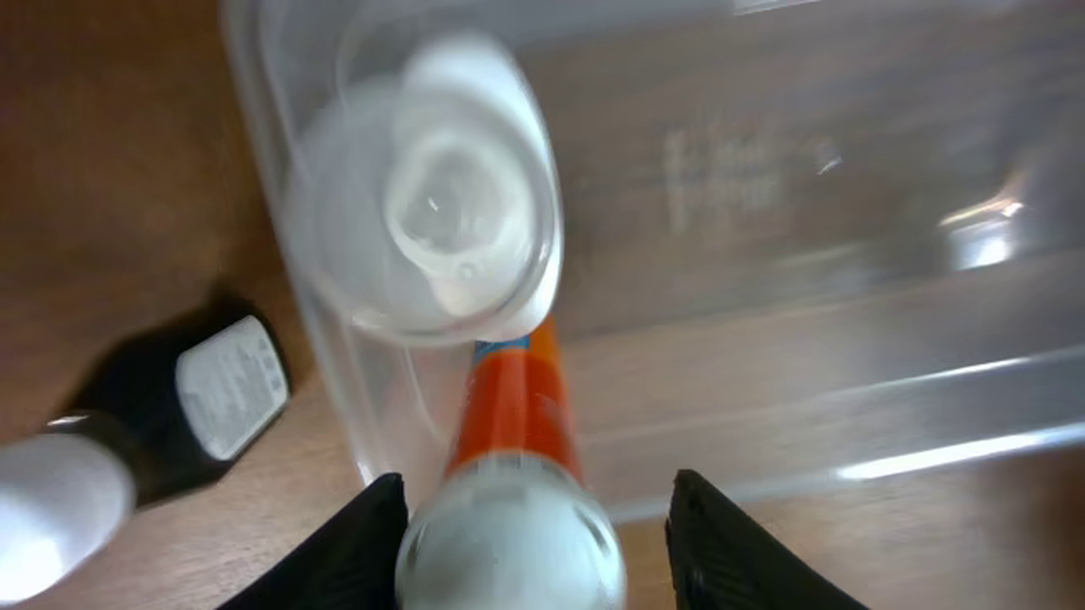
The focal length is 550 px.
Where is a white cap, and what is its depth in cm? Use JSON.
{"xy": [65, 480], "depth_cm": 11.7}
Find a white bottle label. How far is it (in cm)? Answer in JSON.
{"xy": [231, 375], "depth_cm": 17.7}
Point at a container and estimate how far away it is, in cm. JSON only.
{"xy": [819, 307], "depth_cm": 22.1}
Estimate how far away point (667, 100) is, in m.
0.20
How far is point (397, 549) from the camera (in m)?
0.09
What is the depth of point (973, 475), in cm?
24.2
